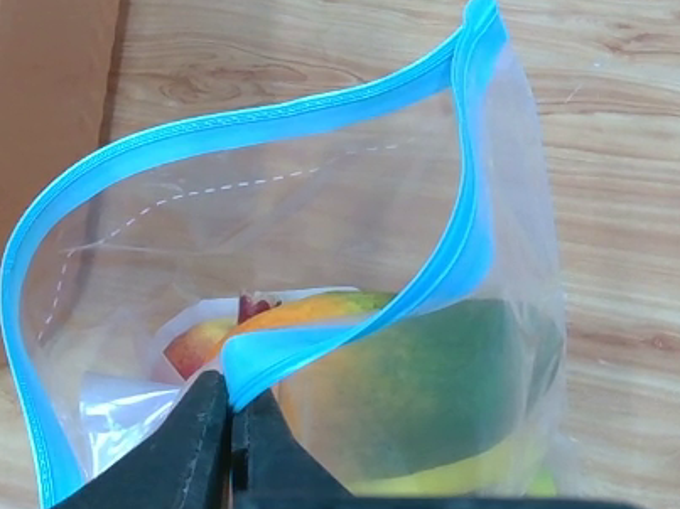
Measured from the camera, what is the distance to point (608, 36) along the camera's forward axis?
1.374 feet

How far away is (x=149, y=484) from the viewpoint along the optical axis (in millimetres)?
87

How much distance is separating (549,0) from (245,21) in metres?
0.17

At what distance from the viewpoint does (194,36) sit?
0.42m

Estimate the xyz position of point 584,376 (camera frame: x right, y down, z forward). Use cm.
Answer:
(11.4, 5.8, 35.1)

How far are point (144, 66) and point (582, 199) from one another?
0.826 ft

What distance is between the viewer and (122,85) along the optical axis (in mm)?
414

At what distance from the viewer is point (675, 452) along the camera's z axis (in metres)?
0.34

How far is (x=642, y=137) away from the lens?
0.40 meters

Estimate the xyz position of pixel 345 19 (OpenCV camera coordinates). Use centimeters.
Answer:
(0.1, -13.4, 42.7)

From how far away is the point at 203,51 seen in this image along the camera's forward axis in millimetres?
421

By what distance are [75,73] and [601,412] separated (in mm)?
302

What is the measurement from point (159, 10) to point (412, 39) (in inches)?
5.90

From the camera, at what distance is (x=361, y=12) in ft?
1.40

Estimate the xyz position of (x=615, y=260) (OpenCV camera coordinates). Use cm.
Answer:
(13.4, 0.4, 37.2)

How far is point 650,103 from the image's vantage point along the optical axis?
1.321ft

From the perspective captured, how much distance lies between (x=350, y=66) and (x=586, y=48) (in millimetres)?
128
